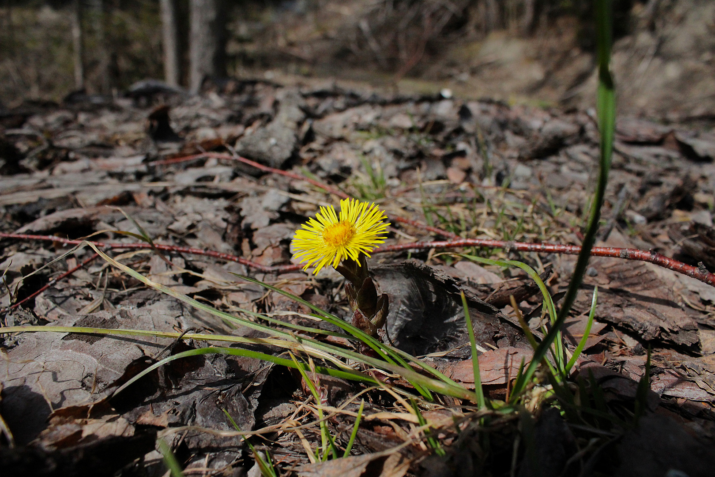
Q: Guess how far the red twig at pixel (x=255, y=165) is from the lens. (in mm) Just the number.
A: 213
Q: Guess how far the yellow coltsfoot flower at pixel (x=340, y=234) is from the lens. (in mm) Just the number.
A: 117
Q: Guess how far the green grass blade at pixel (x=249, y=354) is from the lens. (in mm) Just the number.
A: 105
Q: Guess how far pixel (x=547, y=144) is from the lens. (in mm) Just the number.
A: 256
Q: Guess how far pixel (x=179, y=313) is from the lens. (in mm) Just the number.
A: 138
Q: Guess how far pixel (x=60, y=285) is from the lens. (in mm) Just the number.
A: 150
